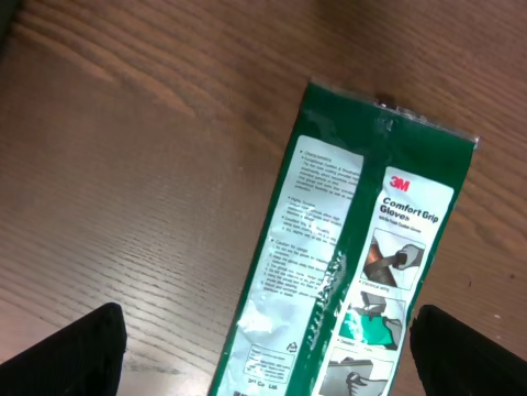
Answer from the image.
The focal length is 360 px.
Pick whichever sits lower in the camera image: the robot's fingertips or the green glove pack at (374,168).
The robot's fingertips.
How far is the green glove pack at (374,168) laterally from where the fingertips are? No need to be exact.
Right: 8 centimeters.
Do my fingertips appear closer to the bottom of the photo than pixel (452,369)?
No.
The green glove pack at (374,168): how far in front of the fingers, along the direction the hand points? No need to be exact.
18 centimeters.
